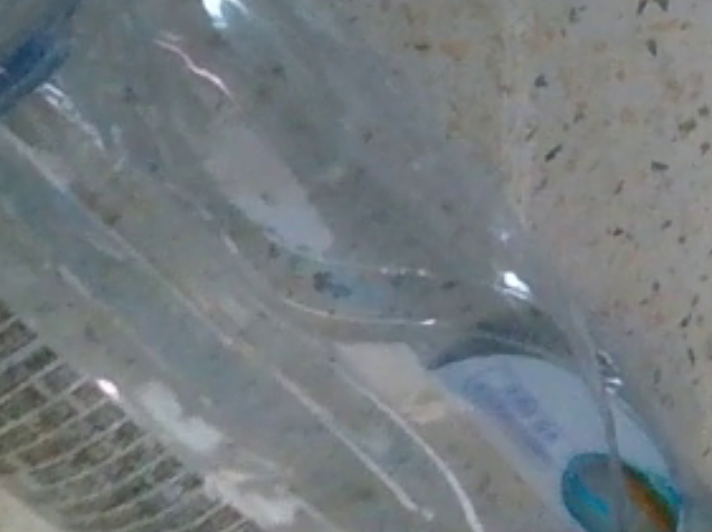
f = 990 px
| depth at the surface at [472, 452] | 6.3 in. |
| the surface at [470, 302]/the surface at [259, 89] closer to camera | The surface at [259, 89]. |
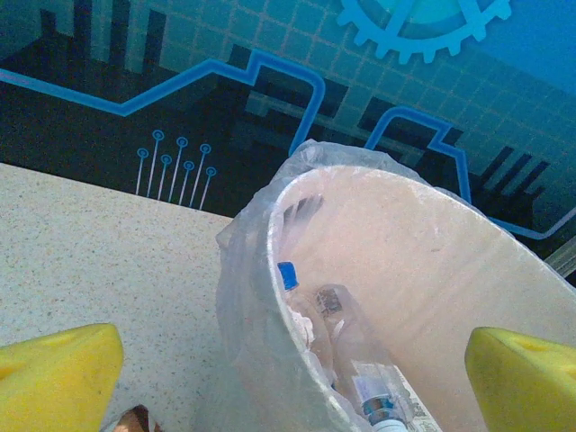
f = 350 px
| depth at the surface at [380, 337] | 16.2 in. |
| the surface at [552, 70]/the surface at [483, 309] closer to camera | The surface at [483, 309]. |
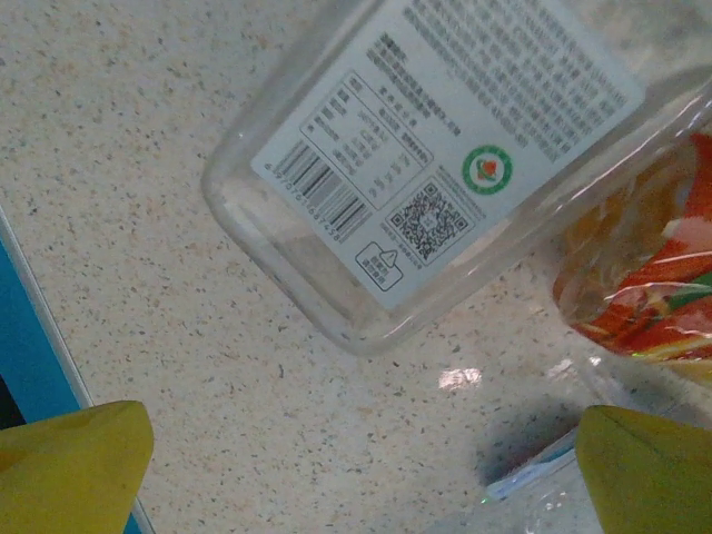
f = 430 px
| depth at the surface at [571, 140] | 4.1 in. |
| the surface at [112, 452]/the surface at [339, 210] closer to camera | The surface at [112, 452]. |
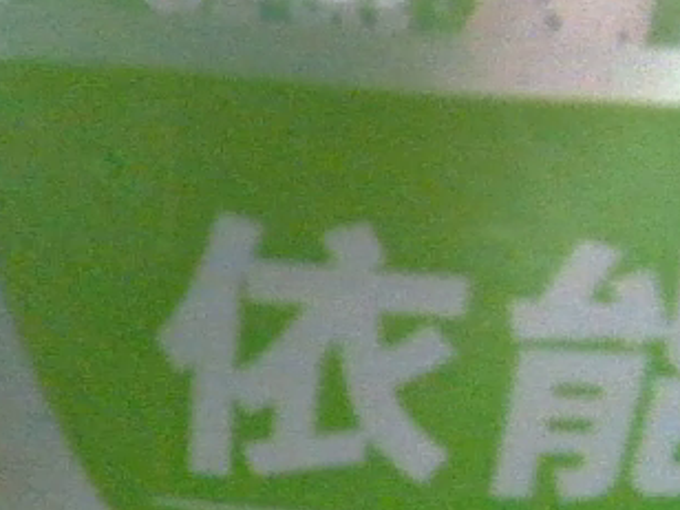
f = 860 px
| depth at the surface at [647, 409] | 2.1 in. |
